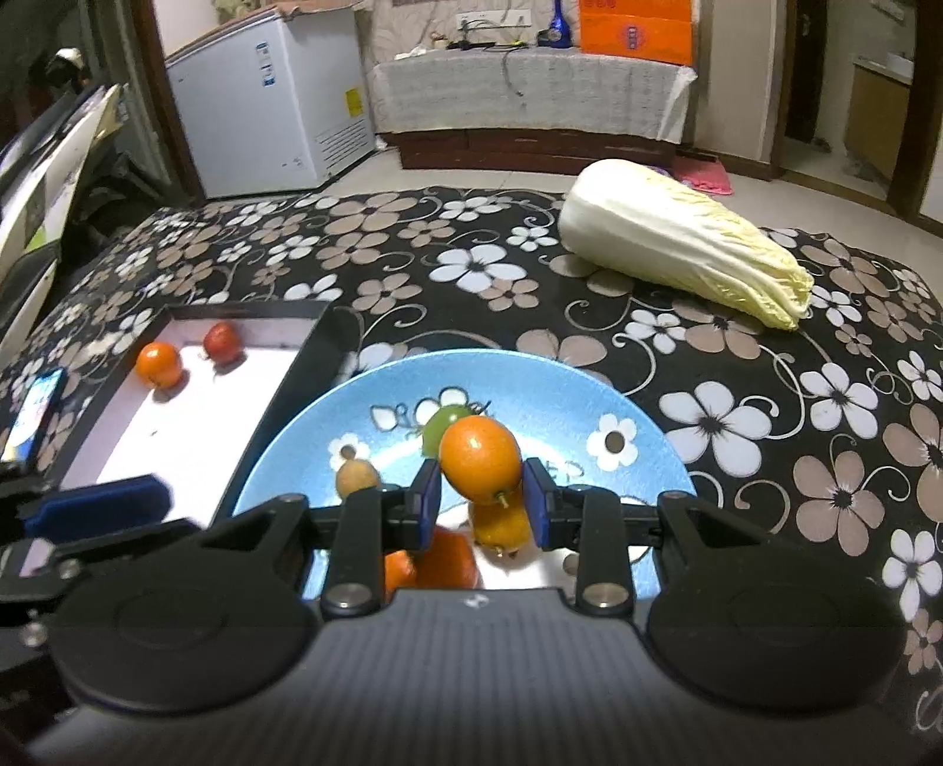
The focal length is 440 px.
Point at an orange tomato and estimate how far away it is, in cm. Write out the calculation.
Location: (479, 456)
Edge pixels: (480, 415), (480, 502)
Span in pixels = 502 - 415 = 87 px
Real span ≈ 2.9 cm
Depth = focal length × real span / span in pixels = 440 × 2.9 / 87 = 14.7 cm
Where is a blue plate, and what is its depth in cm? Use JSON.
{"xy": [567, 418], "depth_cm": 21.8}
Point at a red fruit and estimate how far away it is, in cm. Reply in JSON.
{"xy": [221, 344], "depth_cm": 27.9}
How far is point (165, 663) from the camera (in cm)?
3.2
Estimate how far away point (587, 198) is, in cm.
29.1
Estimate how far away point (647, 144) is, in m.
1.396
